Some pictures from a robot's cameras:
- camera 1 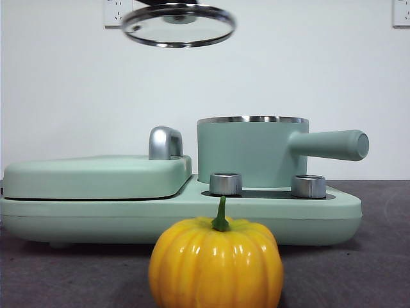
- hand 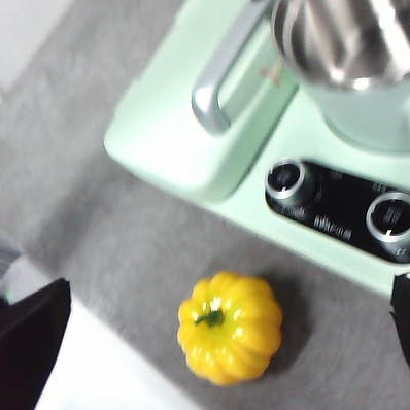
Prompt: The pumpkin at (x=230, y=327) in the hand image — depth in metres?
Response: 0.336m

